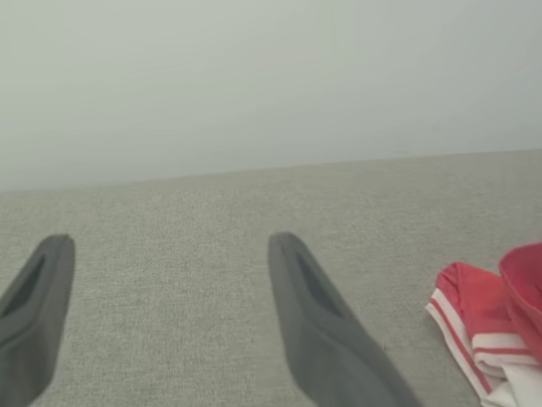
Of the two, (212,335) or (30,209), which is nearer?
(212,335)

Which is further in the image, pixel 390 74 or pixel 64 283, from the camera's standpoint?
pixel 390 74

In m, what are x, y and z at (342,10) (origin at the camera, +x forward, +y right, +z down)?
(0.594, 0.082, -0.225)

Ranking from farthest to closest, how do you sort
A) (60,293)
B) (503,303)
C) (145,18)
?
(145,18)
(503,303)
(60,293)

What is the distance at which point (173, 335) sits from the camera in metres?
0.275

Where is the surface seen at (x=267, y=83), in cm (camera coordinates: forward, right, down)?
(61.9, -0.5, -15.0)

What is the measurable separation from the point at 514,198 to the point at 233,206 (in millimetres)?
219

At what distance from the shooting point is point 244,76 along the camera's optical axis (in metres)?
0.610

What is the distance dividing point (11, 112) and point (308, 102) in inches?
14.97

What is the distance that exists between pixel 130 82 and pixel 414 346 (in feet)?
1.523

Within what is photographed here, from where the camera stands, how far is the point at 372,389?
7.3 centimetres

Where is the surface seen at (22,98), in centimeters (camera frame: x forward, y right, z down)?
(58.2, -31.2, -13.5)

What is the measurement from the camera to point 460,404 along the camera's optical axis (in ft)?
0.797

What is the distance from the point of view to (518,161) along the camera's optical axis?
0.488 metres

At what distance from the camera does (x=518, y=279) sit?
0.782 feet

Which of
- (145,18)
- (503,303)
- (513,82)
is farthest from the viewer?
(513,82)

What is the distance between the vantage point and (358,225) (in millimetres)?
378

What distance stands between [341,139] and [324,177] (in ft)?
0.711

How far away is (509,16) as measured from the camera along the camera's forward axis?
62.6 centimetres

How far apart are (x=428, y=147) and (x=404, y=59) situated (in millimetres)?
126

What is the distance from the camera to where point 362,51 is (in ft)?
2.033

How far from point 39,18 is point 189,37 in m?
0.178

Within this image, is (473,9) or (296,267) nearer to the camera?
(296,267)
